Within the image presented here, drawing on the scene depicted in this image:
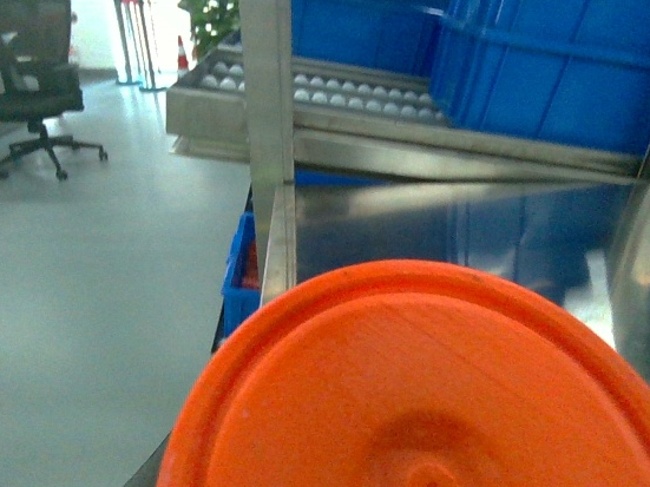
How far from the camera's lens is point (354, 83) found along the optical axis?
1.142 m

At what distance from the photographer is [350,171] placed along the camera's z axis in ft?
2.450

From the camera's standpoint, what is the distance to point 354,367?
7.9 centimetres

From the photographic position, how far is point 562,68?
29.71 inches

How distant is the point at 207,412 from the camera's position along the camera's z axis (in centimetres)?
7.7

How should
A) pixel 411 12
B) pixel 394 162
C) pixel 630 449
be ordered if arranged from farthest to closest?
1. pixel 411 12
2. pixel 394 162
3. pixel 630 449

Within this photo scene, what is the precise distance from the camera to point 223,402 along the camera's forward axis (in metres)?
0.078

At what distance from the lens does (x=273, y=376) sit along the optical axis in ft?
0.257

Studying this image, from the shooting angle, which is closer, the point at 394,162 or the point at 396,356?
the point at 396,356

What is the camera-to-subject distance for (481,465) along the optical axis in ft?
0.241

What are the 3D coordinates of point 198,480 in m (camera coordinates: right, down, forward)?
(-0.019, 0.037, 0.072)

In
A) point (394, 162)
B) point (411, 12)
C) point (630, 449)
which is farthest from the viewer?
point (411, 12)

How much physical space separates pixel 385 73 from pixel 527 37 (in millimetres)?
485

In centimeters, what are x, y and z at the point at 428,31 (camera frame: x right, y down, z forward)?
(25.6, -52.8, 116.9)

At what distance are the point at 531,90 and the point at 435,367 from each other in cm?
81.2

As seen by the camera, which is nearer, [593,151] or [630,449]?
[630,449]

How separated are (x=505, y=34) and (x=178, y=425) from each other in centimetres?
79.4

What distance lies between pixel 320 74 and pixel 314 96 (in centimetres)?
21.8

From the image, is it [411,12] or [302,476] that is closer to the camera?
[302,476]

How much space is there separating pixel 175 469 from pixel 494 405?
0.168 feet

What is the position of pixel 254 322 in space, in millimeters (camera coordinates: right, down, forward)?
(-13, 14, 83)

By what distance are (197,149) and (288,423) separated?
732 mm

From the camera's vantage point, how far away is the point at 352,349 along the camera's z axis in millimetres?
80
